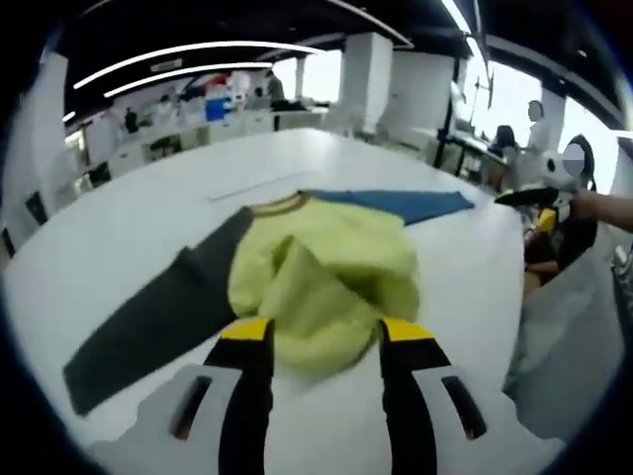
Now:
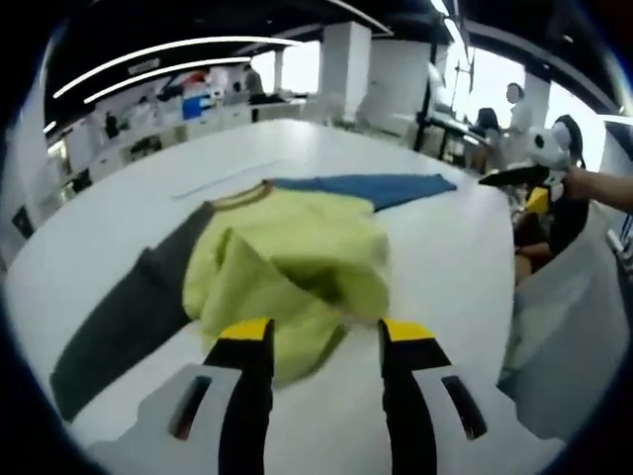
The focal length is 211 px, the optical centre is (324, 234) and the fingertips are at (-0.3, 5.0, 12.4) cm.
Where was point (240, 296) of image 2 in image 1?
[299, 297]
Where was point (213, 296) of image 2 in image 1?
[272, 296]
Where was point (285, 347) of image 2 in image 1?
[336, 342]
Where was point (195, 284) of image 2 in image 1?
[242, 285]
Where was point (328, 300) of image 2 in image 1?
[371, 303]
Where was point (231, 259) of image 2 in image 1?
[294, 264]
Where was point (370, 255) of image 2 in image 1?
[408, 265]
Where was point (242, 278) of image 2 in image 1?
[303, 281]
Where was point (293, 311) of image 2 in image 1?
[343, 312]
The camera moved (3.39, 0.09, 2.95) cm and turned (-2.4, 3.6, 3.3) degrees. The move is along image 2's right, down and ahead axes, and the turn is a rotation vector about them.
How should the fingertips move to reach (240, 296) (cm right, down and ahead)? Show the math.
Match in image 1: (299, 297)
Lens distortion: too large to triangulate
Estimated depth ≈ 14.5 cm
Right of the camera ≈ -6.3 cm
Down from the camera ≈ 4.7 cm
From the fingertips = (right, down, depth) - fingertips = (-6.3, 4.7, 14.5) - (-0.3, 5.0, 12.4) = (-6.0, -0.3, 2.1) cm
Between the fingers? no
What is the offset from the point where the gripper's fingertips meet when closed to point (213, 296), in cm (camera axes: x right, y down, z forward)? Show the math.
Match in image 1: (272, 296)
Lens distortion: too large to triangulate
Estimated depth ≈ 14.1 cm
Right of the camera ≈ -8.6 cm
Down from the camera ≈ 4.8 cm
From the fingertips = (right, down, depth) - fingertips = (-8.6, 4.8, 14.1) - (-0.3, 5.0, 12.4) = (-8.3, -0.2, 1.7) cm
Between the fingers? no
